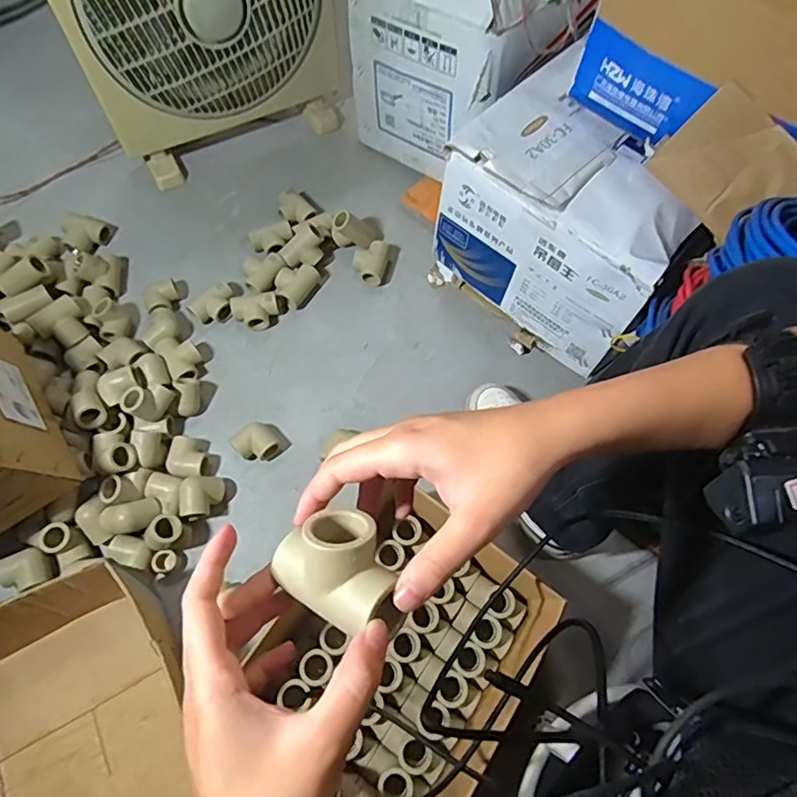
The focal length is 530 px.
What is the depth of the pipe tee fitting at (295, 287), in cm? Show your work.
Opposite edges: (275, 282), (322, 282)
Real size ≈ 7.2 cm
Size in pixels = 322 - 275 = 47 px
Depth = focal length · real size / size in pixels = 530 · 7.2 / 47 = 81.2 cm
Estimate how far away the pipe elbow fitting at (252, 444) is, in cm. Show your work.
Opposite edges: (230, 442), (280, 442)
Real size ≈ 6.5 cm
Size in pixels = 280 - 230 = 50 px
Depth = focal length · real size / size in pixels = 530 · 6.5 / 50 = 68.9 cm
